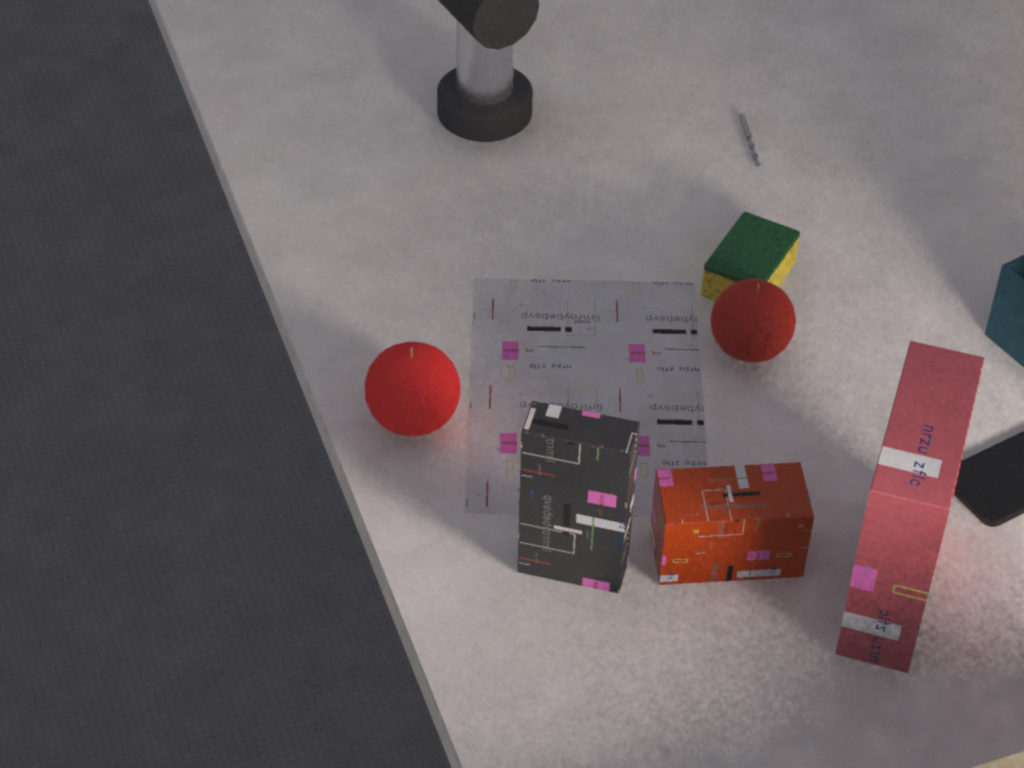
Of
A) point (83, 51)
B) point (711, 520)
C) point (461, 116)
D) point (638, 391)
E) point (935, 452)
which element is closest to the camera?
point (935, 452)

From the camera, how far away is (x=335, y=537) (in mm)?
2563

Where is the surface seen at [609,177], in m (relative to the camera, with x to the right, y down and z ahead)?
(0.098, -0.208, 2.041)

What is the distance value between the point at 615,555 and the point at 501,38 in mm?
609

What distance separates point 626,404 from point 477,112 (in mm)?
403

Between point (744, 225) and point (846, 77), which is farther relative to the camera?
point (846, 77)

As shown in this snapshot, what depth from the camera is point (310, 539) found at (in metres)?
2.560

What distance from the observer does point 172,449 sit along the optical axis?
2.666 metres

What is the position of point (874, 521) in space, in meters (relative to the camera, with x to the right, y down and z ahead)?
(0.269, 0.102, 1.504)

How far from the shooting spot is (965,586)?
167.5 centimetres

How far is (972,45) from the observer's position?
87.02 inches

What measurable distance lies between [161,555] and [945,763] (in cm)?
125.4

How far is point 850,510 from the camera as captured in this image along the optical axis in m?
1.731

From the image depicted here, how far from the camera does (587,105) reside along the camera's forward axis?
2124 mm

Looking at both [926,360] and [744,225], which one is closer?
[926,360]

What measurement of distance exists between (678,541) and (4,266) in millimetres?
1572

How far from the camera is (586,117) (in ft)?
6.921
